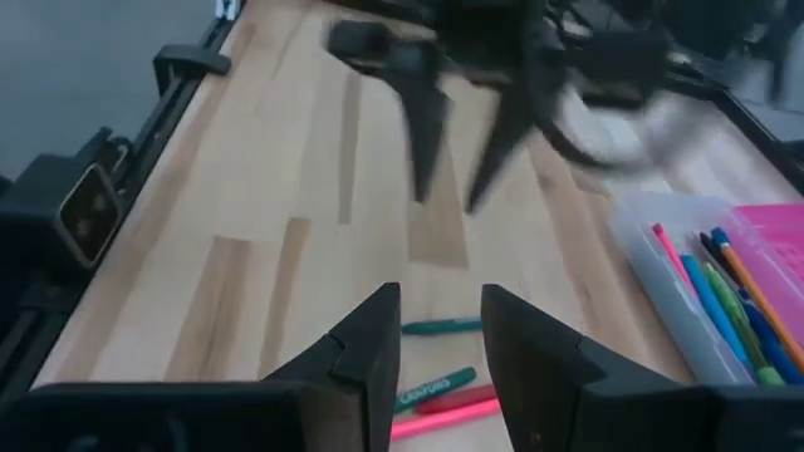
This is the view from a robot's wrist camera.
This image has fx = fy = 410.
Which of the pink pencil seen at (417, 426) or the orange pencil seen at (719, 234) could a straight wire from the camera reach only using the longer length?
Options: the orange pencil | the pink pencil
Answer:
the orange pencil
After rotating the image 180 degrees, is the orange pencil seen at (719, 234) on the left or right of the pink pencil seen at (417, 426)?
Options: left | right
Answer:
left
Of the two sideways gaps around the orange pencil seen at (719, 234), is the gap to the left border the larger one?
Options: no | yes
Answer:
yes
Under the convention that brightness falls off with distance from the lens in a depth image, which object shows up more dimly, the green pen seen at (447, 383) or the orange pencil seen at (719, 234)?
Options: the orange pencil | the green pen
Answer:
the orange pencil
